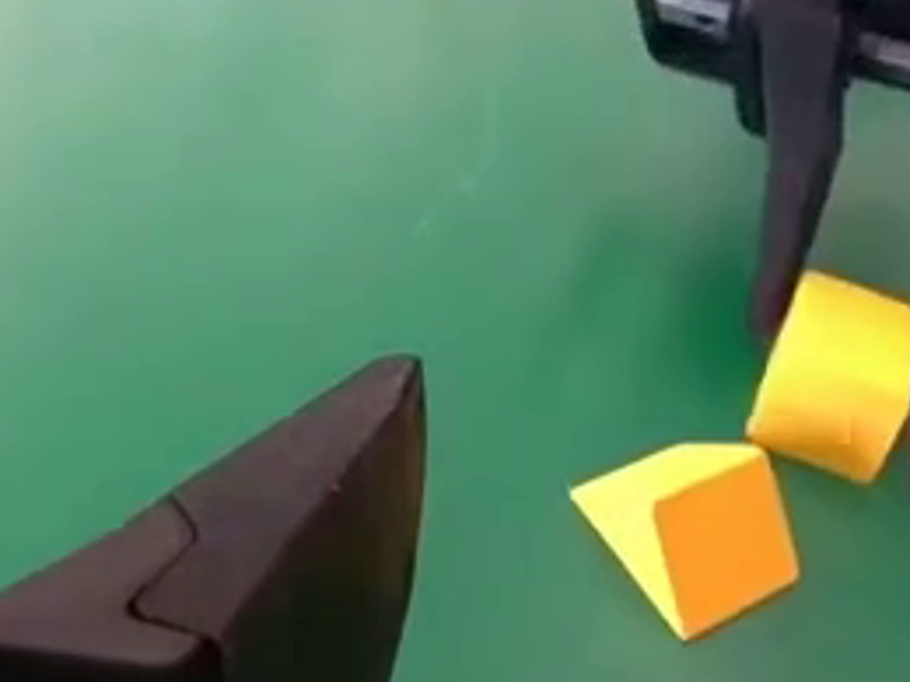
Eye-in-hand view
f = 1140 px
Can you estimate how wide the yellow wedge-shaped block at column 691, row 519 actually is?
3.3 cm
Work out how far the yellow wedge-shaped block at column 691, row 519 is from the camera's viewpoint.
21.6 cm
